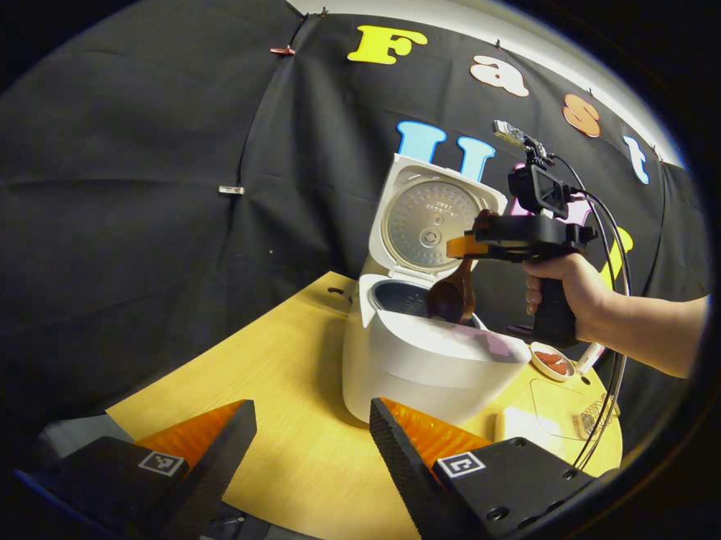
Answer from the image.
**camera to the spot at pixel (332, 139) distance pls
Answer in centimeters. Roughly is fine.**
about 80 cm

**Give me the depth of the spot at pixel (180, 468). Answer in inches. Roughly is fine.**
about 2 in

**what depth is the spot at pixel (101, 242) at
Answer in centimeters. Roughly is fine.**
about 40 cm

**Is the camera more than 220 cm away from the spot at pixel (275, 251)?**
no

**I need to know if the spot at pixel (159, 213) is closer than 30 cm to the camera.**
no

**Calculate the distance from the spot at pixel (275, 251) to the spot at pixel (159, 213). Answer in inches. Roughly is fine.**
about 18 in

